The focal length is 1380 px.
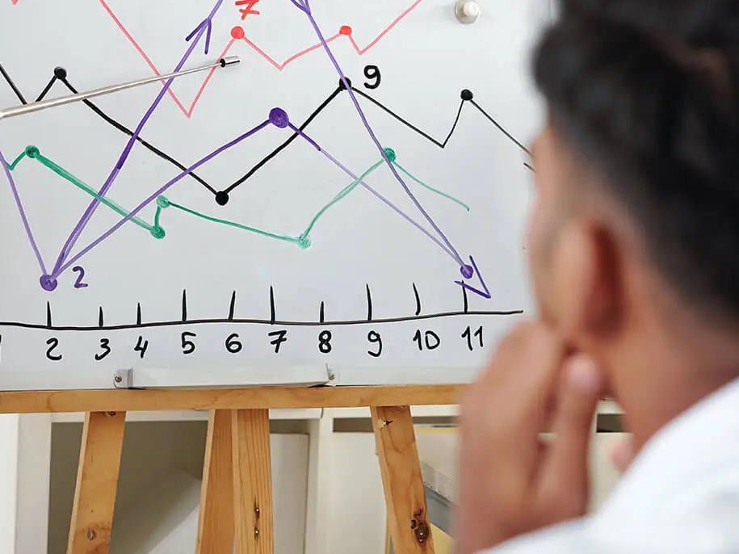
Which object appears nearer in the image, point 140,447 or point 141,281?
point 141,281

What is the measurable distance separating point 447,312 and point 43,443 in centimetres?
67

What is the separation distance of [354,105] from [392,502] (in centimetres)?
45

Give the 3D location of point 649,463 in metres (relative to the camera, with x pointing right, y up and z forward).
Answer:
(0.11, -0.08, 0.57)

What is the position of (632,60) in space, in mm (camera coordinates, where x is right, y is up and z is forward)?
(104, 86, 549)

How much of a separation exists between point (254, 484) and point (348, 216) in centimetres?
31

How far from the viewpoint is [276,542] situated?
2.06m

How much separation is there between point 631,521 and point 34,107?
1.04m

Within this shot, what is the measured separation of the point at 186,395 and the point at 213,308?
0.10 meters

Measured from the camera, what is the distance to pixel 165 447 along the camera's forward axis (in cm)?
243

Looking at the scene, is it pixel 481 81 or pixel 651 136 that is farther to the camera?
pixel 481 81

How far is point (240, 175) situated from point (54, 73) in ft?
0.75

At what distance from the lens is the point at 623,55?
21.7 inches

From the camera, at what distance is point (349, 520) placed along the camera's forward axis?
211 cm

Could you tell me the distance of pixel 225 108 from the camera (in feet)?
5.01

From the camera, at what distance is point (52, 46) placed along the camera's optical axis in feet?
4.87

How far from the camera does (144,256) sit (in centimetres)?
149

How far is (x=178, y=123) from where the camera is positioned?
152 cm

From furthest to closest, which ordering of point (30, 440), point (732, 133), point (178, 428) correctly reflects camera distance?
point (178, 428)
point (30, 440)
point (732, 133)

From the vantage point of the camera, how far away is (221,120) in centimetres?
153

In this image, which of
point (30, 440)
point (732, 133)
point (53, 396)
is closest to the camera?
point (732, 133)

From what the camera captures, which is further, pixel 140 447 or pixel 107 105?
pixel 140 447

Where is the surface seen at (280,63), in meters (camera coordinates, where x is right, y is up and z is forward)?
(-0.10, 0.24, 1.54)
